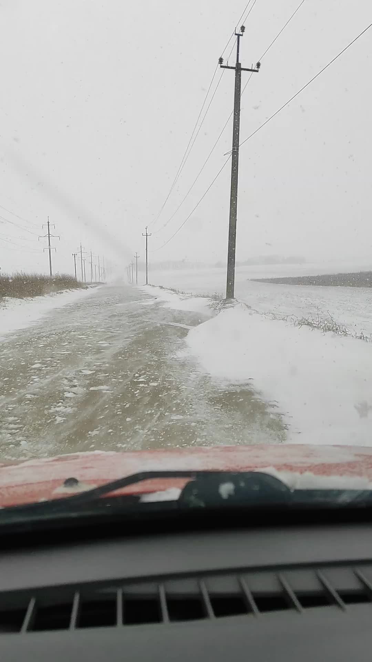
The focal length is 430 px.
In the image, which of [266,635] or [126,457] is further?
[126,457]

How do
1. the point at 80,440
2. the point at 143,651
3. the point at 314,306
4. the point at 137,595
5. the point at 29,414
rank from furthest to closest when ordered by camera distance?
the point at 314,306, the point at 29,414, the point at 80,440, the point at 137,595, the point at 143,651

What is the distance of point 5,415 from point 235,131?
50.8ft

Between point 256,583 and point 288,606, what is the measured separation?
13 cm

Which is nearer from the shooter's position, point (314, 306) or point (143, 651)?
point (143, 651)

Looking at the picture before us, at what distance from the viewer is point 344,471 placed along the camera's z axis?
2141 millimetres

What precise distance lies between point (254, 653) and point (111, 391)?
194 inches

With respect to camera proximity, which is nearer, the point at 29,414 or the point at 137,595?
the point at 137,595

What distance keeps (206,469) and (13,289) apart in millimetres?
26649

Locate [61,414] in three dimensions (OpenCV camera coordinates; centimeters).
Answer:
(-146, 98, 502)

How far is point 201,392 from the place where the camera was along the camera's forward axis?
5.96 metres

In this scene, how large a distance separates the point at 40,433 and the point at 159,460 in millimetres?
2494

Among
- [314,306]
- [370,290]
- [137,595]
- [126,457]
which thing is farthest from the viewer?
[370,290]

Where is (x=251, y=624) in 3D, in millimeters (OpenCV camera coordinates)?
(202, 903, 1312)

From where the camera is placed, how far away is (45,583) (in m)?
1.49

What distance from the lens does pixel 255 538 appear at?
5.80ft

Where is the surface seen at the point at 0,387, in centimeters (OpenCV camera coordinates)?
(-270, 82, 621)

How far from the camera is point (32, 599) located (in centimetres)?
143

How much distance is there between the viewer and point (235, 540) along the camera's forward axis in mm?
1755

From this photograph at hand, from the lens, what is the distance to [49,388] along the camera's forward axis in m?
6.13

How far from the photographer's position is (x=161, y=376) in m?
6.82

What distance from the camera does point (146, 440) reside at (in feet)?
13.7

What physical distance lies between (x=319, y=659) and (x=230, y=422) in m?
3.58
